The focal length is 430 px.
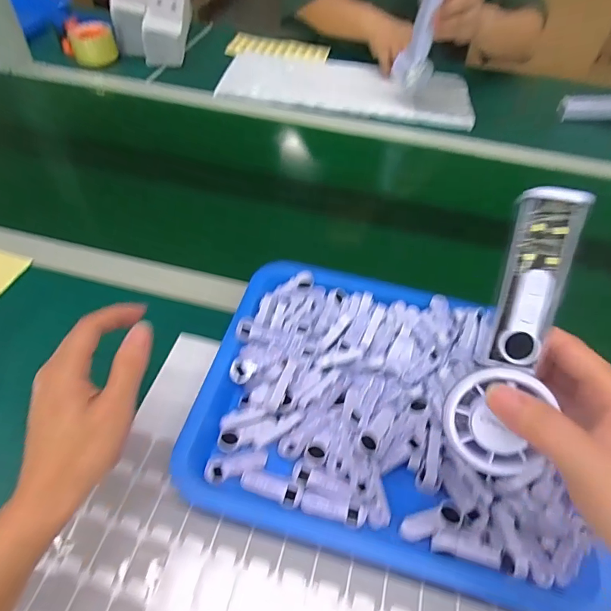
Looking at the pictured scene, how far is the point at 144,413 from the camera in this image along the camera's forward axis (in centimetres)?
38.4

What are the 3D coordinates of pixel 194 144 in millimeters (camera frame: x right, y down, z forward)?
(-235, -341, 901)

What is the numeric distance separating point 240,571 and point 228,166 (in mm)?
845

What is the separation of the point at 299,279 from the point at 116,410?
0.236 metres

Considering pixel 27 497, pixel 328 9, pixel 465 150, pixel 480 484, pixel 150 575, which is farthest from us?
pixel 328 9

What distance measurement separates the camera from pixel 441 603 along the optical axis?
1.013 ft

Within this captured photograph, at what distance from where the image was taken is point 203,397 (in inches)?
14.27

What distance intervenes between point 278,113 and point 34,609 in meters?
0.743

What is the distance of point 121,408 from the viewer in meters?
0.277

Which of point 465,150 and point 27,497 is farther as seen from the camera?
point 465,150

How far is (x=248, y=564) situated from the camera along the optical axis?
314 millimetres

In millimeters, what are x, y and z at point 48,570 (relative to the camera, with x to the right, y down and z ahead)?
(-185, 190, 297)

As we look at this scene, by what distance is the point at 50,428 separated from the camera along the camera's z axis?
0.834 feet

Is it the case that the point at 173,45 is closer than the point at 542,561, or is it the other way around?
the point at 542,561

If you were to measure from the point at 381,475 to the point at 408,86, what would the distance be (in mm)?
705

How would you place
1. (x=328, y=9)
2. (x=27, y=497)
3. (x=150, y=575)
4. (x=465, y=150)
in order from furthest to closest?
1. (x=328, y=9)
2. (x=465, y=150)
3. (x=150, y=575)
4. (x=27, y=497)

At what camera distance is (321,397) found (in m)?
0.377

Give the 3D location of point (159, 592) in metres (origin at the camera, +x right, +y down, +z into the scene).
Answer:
(-0.105, 0.205, 0.298)

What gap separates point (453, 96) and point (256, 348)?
715mm

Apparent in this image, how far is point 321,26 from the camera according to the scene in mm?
972

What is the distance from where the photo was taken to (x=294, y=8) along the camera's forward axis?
3.312 feet
